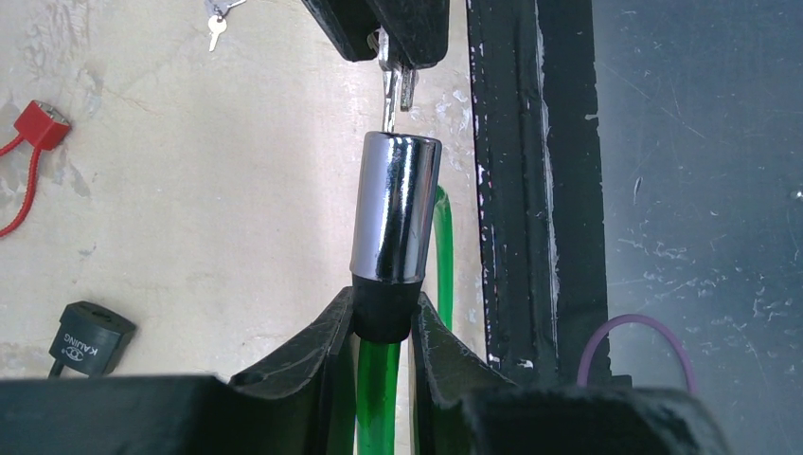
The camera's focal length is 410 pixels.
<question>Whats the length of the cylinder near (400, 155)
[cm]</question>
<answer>3.9</answer>
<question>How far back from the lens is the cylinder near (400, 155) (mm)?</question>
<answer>104</answer>
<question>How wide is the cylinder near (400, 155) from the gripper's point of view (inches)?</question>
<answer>0.8</answer>
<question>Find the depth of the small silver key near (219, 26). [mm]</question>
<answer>378</answer>
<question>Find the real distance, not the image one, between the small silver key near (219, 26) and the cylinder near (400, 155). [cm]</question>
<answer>36.8</answer>
